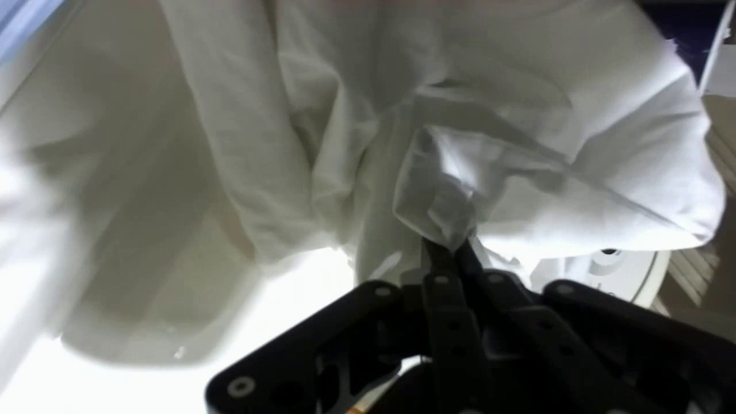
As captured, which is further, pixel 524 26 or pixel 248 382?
pixel 524 26

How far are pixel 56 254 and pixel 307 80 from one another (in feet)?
0.380

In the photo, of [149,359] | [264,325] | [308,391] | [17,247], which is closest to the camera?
[308,391]

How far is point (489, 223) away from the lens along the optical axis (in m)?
0.178

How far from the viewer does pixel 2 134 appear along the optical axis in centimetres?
15.5

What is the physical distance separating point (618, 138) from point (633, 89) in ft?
0.064

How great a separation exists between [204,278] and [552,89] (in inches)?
6.62

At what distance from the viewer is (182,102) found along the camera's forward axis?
0.579 feet

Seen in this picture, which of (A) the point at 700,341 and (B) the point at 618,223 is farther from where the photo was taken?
(B) the point at 618,223

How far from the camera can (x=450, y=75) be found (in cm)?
17.5

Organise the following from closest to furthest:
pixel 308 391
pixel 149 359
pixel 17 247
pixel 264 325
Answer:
pixel 308 391
pixel 17 247
pixel 149 359
pixel 264 325

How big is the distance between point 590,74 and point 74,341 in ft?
0.733

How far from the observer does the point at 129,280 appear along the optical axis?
0.166 m

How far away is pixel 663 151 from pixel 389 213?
11.6 cm

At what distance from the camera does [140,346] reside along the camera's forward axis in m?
0.174

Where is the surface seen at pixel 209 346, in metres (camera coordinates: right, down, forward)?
(-0.076, 0.065, 0.199)

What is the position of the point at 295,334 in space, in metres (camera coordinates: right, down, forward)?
(-0.018, 0.030, 0.102)

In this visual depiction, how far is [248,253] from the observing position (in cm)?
20.1

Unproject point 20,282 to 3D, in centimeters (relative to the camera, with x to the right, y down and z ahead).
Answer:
(-12.9, 2.7, 15.6)

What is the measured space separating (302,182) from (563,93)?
11.4 cm

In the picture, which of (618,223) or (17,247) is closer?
(17,247)

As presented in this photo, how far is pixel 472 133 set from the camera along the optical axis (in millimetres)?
172

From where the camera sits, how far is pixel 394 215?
0.555 ft
